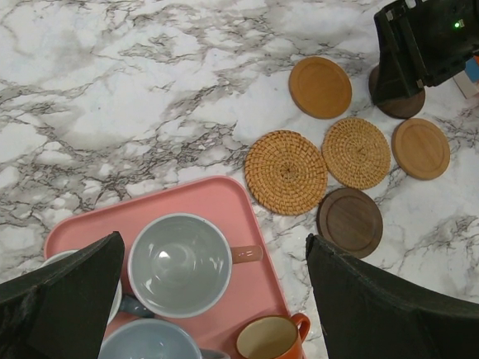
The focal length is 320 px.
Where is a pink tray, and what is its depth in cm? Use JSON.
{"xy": [217, 198], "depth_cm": 37.4}
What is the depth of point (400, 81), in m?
0.379
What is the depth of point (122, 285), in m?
0.299
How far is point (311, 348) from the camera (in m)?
0.366
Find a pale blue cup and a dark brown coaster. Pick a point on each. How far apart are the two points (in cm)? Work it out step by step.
Pale blue cup: pixel (149, 358), depth ≈ 28.8 cm
Dark brown coaster: pixel (349, 216), depth ≈ 40.1 cm
Gap in the image plane ≈ 25.4 cm
Depth gap = 40.1 - 28.8 = 11.3 cm
Total distance = √(gap in the image plane² + depth gap²) = √(25.4² + 11.3²) = 27.8 cm
